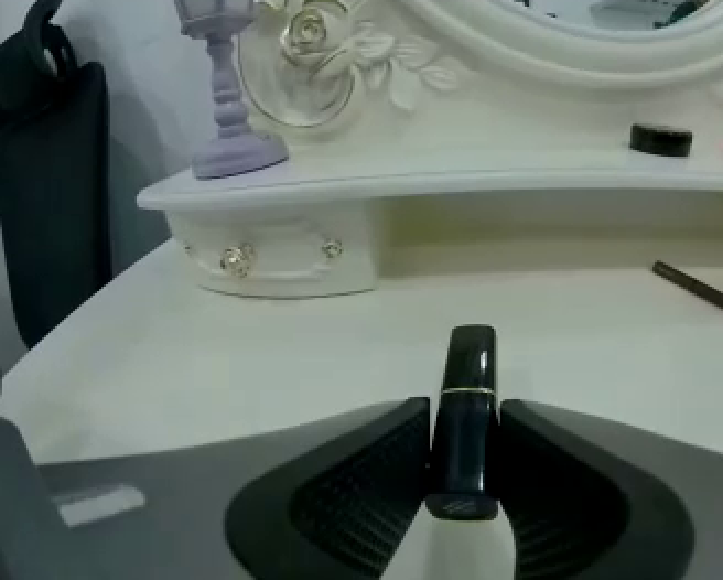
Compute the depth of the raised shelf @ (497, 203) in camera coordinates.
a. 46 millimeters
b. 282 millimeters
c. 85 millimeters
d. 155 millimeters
b
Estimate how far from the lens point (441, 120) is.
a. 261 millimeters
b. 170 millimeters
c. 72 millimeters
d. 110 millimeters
a
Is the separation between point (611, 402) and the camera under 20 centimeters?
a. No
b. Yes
b
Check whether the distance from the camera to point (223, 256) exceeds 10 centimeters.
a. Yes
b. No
a
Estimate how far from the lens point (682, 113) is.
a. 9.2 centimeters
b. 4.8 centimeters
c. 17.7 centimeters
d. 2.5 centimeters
c
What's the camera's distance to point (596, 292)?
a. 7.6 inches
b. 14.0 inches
a
